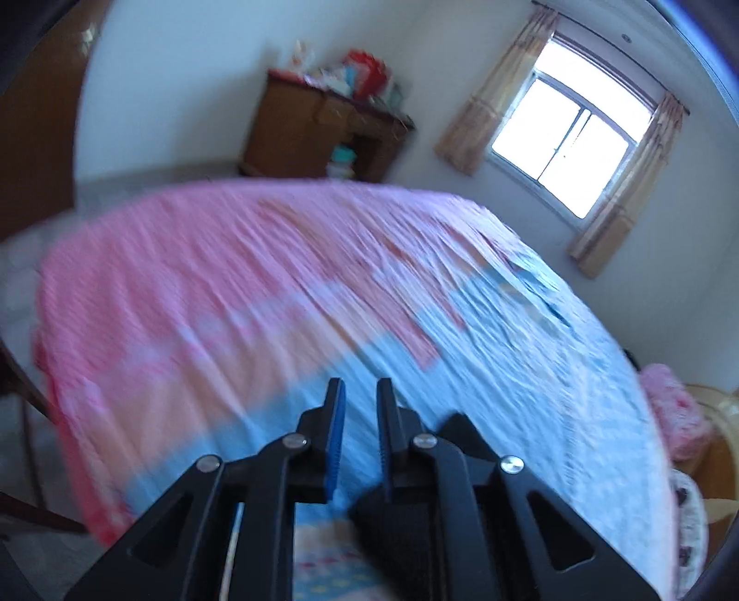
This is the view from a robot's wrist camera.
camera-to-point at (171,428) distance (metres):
0.11
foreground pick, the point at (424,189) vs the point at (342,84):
point at (342,84)
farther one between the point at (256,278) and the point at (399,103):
point at (399,103)
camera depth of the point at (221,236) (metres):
0.23
